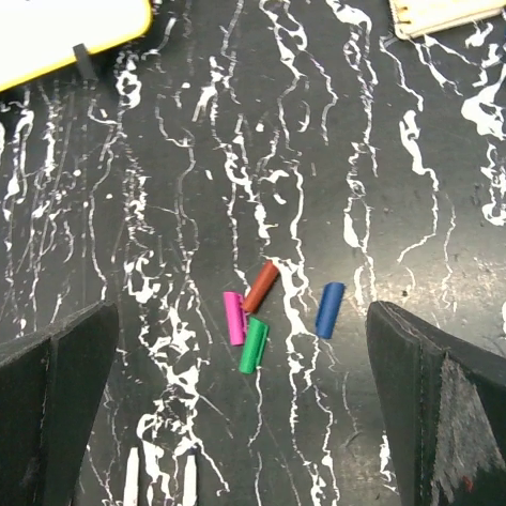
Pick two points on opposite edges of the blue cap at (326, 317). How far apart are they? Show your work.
Actual size ≈ 4.1 cm
Edge pixels: (321, 337), (336, 282)
Size in pixels = √((336 − 321)² + (337 − 282)²) = 57 px
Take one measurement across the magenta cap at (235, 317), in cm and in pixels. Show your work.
Actual size ≈ 4.0 cm
Edge pixels: (232, 292), (239, 344)
Size in pixels = √((239 − 232)² + (344 − 292)²) = 52 px
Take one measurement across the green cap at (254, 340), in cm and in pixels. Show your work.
Actual size ≈ 4.0 cm
Edge pixels: (249, 372), (259, 320)
Size in pixels = √((259 − 249)² + (372 − 320)²) = 53 px
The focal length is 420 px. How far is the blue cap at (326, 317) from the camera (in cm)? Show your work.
Distance = focal length × actual size / size in pixels = 420 × 4.1 / 57 = 30.2 cm
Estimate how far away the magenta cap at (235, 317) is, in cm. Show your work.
Distance = focal length × actual size / size in pixels = 420 × 4.0 / 52 = 32.3 cm
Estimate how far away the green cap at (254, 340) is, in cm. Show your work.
Distance = focal length × actual size / size in pixels = 420 × 4.0 / 53 = 31.7 cm
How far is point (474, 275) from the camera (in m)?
0.290
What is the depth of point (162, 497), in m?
0.327
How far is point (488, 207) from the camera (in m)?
0.295
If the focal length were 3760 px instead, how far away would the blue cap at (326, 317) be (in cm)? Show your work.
Distance = focal length × actual size / size in pixels = 3760 × 4.1 / 57 = 270.5 cm
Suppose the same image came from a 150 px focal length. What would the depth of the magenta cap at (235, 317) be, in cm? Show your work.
Distance = focal length × actual size / size in pixels = 150 × 4.0 / 52 = 11.5 cm
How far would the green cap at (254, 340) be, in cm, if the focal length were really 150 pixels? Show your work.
Distance = focal length × actual size / size in pixels = 150 × 4.0 / 53 = 11.3 cm
